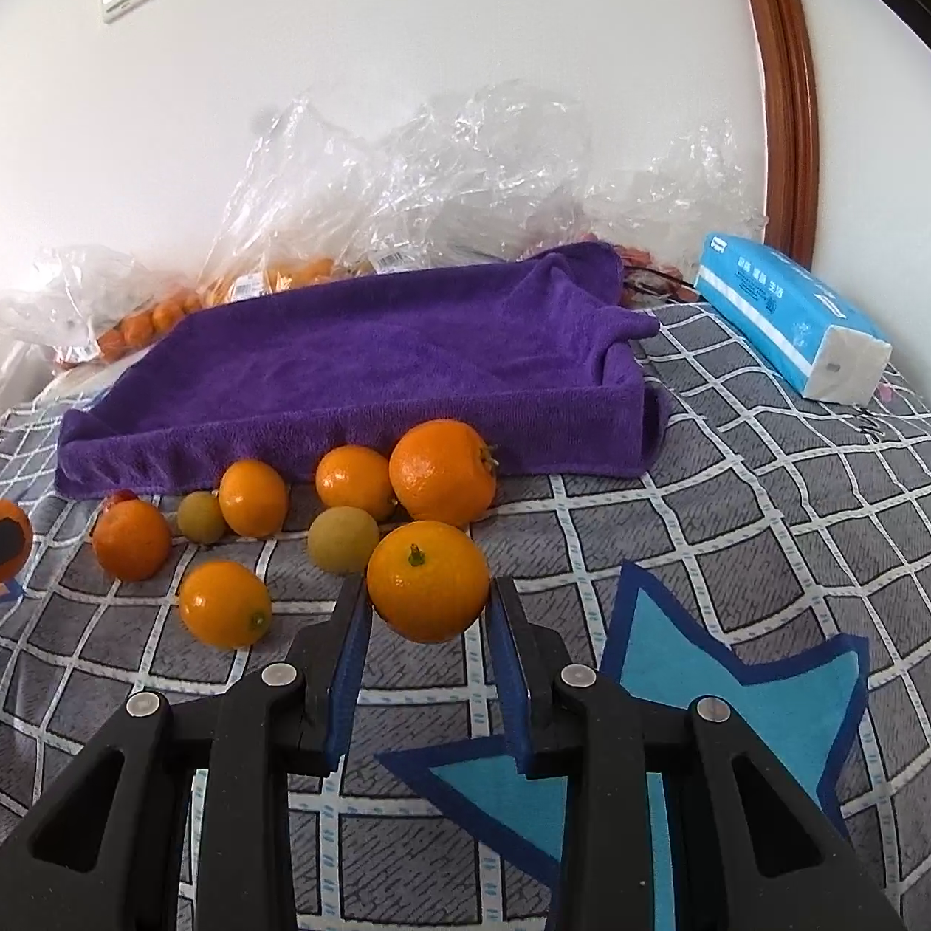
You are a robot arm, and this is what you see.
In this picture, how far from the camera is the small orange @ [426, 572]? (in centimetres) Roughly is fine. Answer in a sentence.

The small orange @ [426, 572] is at a depth of 10 cm.

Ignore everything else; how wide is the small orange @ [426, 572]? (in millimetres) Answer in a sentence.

The breadth of the small orange @ [426, 572] is about 30 mm.

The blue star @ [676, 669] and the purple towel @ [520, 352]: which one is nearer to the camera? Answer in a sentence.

Weighing the blue star @ [676, 669] against the purple towel @ [520, 352] for camera distance, the nearer is the blue star.

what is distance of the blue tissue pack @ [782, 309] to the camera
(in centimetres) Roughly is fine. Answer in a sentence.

The distance between the lens and the blue tissue pack @ [782, 309] is 21 cm.

